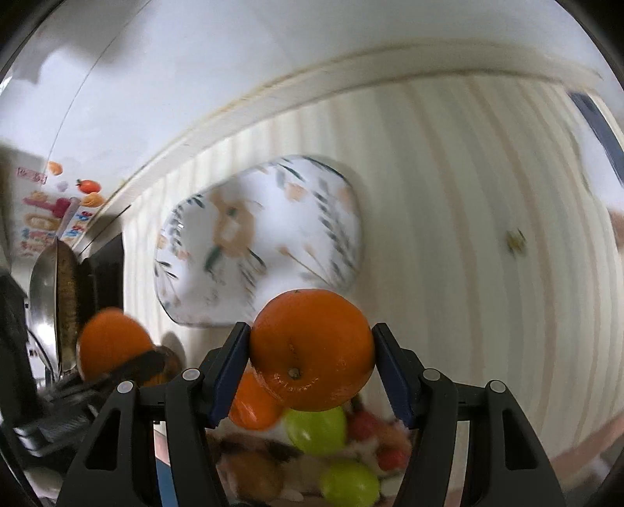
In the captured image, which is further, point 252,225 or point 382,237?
point 252,225

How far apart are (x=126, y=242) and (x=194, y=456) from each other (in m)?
0.498

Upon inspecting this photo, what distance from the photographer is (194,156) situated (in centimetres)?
32.5

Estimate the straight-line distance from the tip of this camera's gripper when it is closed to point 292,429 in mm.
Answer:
106

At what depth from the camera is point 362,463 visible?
6.74 inches

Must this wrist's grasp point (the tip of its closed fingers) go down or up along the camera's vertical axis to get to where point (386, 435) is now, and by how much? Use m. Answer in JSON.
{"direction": "down", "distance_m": 0.119}

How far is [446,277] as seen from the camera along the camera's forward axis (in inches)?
6.96

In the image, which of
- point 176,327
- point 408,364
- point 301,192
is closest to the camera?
point 408,364

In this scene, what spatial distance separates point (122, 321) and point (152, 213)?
304 millimetres

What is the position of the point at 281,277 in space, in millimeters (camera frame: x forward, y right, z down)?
(226, -27, 12)

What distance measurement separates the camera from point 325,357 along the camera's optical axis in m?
0.086

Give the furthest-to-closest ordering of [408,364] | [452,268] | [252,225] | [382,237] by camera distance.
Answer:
[252,225] → [382,237] → [452,268] → [408,364]

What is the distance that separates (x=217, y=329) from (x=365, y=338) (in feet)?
0.701

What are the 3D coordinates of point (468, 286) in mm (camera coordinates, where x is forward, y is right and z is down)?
(168, 132, 17)

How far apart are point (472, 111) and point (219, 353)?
1.007 ft

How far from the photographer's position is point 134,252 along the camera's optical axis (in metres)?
0.364

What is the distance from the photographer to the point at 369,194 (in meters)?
0.212

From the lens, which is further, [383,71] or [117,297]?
[117,297]

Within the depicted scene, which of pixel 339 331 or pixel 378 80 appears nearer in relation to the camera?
pixel 339 331

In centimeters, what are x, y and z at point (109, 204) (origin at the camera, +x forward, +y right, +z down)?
(38.5, -44.6, -13.5)

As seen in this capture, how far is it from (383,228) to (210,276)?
0.196 metres

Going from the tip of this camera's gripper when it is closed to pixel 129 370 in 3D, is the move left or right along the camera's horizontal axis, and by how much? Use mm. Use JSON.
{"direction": "left", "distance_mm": 109}

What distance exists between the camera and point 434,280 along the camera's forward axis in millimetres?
181

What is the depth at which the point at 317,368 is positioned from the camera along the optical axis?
8.7 cm

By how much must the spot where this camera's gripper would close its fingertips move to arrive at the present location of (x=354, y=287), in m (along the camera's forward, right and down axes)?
(0.077, 0.037, -0.017)

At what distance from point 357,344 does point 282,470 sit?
0.239 m

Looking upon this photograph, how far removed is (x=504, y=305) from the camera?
0.152m
